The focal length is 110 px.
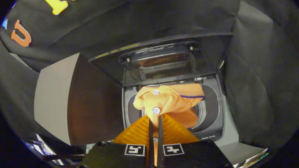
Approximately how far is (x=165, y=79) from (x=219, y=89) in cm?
12.4

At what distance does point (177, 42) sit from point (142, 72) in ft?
0.29

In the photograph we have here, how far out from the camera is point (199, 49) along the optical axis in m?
0.14

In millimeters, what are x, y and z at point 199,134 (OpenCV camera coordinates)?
(103, 129, 196)

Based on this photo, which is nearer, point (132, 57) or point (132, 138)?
point (132, 138)

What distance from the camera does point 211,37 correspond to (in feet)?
0.37

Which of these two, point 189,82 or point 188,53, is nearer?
point 188,53

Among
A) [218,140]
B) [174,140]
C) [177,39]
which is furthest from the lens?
[218,140]

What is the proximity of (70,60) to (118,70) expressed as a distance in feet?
0.33

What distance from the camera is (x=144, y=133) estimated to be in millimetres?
97

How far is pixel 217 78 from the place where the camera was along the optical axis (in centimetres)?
21.1

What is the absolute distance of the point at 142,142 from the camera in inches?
3.19

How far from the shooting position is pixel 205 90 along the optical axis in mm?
227

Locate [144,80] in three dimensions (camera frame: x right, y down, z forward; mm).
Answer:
(-9, -8, 228)

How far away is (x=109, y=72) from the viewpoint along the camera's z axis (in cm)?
18.8

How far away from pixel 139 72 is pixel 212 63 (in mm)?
136

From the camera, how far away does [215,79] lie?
0.22 meters
